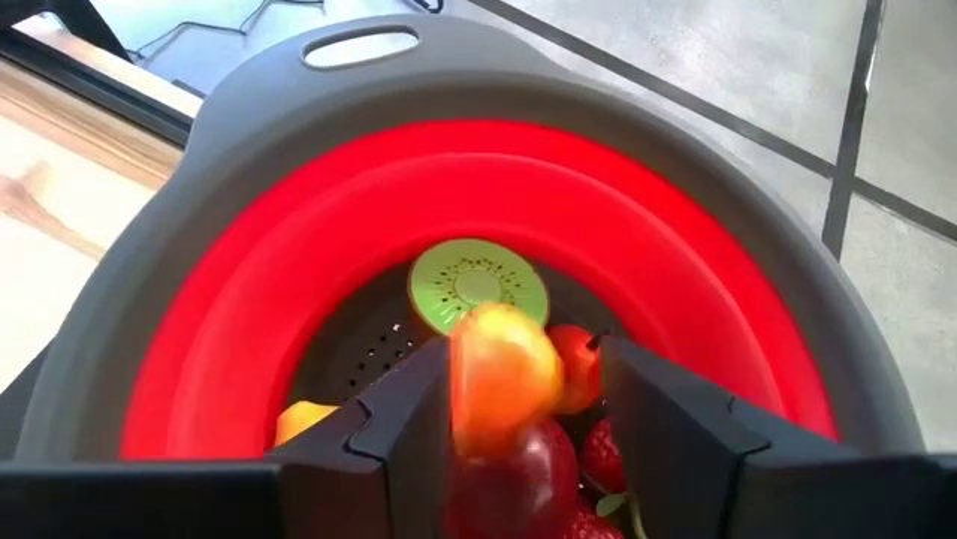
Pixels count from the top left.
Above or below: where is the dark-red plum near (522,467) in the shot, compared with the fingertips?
Below.
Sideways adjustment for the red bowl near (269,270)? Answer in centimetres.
7.5 centimetres left.
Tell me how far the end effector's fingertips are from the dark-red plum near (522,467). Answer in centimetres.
4.5 centimetres.
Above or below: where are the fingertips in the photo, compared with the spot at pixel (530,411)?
Above.
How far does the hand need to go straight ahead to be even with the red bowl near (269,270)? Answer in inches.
1.4 inches.
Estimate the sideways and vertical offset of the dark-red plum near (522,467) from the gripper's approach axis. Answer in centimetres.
0.1 centimetres left, then 4.3 centimetres down.
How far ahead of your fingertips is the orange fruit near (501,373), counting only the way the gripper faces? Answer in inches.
0.3 inches.
